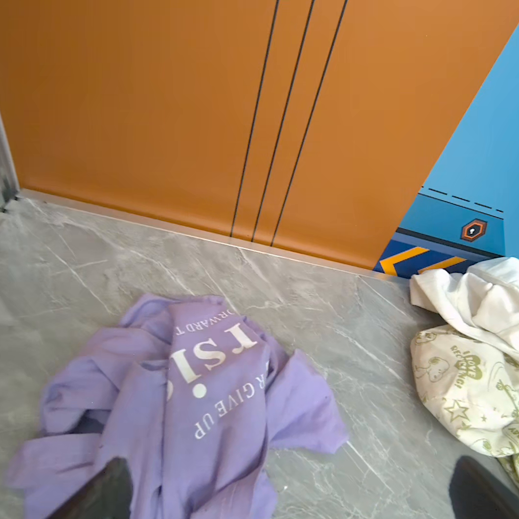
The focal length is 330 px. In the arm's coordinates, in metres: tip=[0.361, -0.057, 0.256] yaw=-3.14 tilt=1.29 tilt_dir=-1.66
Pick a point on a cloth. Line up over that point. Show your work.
Cloth: at (183, 390)
Going straight down, the gripper lands: below the picture
Gap right in the picture ~ -0.041 m
Gap up in the picture ~ 0.109 m
Picture right, in the arm's axes = (cos(yaw), sin(yaw)) = (cos(-3.14), sin(-3.14)) = (-1.000, -0.002)
Picture up, in the arm's axes = (-sin(yaw), cos(yaw)) = (0.002, -1.000)
Move = gap right * picture right + gap up * picture up = -0.041 * (-1.000, -0.002) + 0.109 * (0.002, -1.000) = (0.041, -0.109) m
Goal = tip + move = (0.361, -0.057) + (0.041, -0.109) = (0.402, -0.166) m
Distance to move = sqrt(0.041**2 + (-0.109)**2) = 0.116 m
Lined up to begin with (within 0.02 m)? 0.116 >= 0.02, so no
